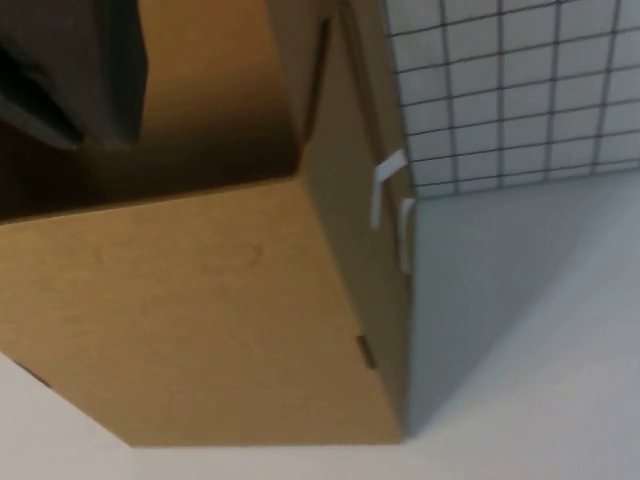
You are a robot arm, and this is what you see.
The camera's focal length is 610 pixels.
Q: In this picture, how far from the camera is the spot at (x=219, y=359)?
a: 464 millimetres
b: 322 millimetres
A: a
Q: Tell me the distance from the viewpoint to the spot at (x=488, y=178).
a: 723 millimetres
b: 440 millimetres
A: a
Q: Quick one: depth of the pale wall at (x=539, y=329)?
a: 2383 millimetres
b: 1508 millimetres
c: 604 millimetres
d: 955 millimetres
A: c
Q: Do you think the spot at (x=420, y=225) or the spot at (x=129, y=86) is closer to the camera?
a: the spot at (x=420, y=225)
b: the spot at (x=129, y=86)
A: b
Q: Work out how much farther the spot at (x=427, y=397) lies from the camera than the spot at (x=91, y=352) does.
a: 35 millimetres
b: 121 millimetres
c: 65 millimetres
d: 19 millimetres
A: b
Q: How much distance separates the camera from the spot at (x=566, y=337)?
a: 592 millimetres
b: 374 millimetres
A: a
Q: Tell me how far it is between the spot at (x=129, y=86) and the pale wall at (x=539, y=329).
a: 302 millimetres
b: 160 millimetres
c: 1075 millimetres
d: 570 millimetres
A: d
